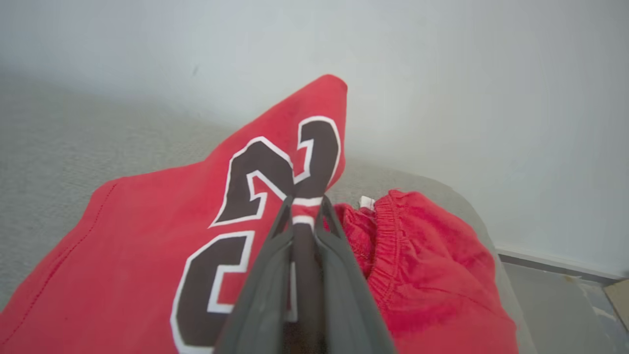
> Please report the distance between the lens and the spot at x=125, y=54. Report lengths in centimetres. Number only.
41.1
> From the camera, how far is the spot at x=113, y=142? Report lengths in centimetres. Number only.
26.3
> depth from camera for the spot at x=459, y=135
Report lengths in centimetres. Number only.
44.2
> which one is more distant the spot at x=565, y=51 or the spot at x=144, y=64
spot at x=144, y=64
